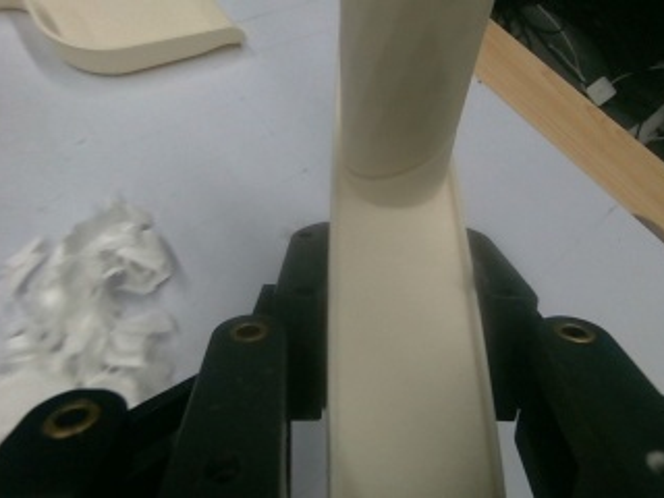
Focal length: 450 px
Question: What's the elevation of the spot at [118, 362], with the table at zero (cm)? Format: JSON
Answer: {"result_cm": 0.0}

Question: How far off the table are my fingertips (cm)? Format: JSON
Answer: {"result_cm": 9.2}

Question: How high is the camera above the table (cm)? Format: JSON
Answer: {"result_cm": 18.9}

